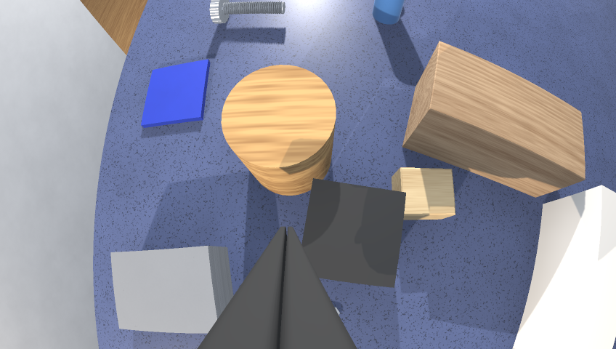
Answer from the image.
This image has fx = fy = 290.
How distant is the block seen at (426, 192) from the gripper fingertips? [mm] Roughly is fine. ~95 mm
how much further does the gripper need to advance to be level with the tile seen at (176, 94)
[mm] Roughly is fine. ~132 mm
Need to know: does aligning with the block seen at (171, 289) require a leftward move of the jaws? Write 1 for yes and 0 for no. 1
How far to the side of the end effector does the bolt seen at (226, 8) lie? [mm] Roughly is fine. left by 68 mm
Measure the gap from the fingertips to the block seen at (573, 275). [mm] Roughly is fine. ~187 mm
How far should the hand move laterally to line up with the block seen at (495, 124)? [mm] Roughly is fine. right by 114 mm
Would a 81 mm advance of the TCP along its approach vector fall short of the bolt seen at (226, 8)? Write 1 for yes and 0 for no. 1
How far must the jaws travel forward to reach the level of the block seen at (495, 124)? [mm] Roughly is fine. ~55 mm
